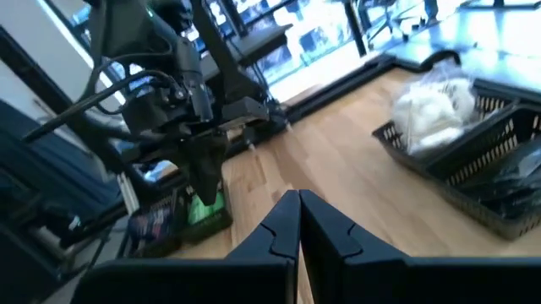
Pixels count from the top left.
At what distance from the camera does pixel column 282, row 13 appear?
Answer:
318.9 cm
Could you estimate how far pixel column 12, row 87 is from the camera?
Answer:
271.0 cm
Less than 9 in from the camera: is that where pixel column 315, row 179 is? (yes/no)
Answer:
no
